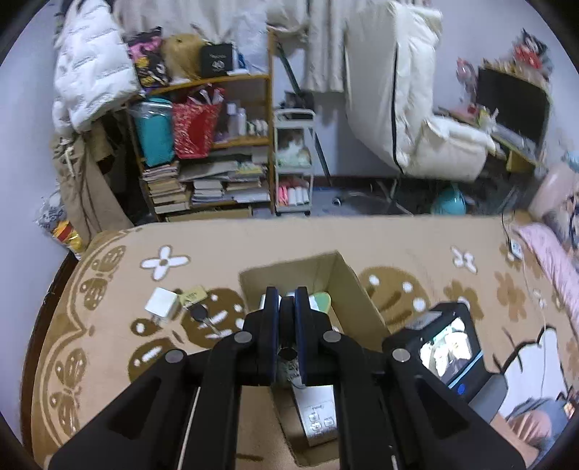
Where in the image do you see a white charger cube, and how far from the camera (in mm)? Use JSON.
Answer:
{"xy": [162, 303], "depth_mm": 325}

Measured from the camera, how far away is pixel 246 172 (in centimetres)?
112.3

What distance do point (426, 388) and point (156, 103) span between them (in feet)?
3.722

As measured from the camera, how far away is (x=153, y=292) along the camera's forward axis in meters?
0.366

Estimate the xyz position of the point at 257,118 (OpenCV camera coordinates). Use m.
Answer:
(-0.153, -0.640, 1.082)

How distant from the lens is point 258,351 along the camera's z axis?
0.073 m

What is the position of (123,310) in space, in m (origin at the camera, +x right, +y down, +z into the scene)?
(-0.312, 0.142, 0.326)

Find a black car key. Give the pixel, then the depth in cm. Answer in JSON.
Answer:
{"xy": [198, 312], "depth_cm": 34.1}

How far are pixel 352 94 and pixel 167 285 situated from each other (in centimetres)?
107.6

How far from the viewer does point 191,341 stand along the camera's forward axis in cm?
31.0

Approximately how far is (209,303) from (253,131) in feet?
3.091

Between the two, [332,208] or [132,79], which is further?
[332,208]

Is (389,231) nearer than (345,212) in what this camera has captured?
Yes

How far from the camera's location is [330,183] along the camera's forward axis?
1.498m

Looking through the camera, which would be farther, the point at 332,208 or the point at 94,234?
the point at 332,208

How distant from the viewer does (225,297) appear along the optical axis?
0.373 m

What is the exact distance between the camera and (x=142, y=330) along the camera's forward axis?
0.303m

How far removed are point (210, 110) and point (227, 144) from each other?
0.218m

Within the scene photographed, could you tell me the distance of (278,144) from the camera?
3.535 ft
